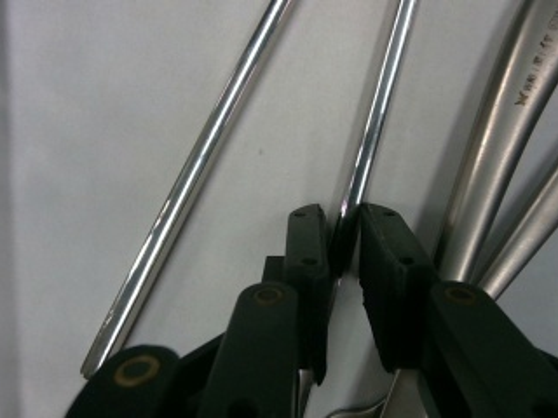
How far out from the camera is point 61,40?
4.32 inches

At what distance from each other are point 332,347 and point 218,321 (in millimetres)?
35

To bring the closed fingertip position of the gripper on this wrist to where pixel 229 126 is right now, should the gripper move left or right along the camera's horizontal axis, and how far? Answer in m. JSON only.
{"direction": "left", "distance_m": 0.033}

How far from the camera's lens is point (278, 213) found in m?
0.110

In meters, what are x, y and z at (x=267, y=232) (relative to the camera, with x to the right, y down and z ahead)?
(-0.003, 0.007, 0.111)

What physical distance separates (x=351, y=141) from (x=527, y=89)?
4.7 cm

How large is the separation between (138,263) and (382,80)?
8.8 cm

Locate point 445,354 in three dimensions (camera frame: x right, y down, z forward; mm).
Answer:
(26, 22, 56)

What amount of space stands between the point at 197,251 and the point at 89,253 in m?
0.033

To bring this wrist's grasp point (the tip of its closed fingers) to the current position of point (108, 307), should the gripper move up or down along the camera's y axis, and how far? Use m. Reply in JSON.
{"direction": "down", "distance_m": 0.022}

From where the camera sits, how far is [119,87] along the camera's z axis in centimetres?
11.0

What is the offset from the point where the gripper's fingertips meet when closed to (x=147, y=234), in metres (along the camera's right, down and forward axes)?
(-0.058, 0.000, 0.003)

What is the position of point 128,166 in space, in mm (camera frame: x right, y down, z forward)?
(-43, -12, 113)

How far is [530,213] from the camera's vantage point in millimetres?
100

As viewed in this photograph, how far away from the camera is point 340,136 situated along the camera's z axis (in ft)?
0.343

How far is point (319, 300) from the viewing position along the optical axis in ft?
0.229

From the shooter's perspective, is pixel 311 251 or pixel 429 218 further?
pixel 429 218

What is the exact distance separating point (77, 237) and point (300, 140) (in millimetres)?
72

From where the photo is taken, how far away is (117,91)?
0.110m

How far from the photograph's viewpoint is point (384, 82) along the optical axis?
101 mm

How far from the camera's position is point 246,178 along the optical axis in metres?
0.109

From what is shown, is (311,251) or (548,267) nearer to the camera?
(311,251)

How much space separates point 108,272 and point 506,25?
13.3 centimetres

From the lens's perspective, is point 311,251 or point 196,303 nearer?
point 311,251

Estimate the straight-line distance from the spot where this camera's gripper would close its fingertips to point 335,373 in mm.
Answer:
43
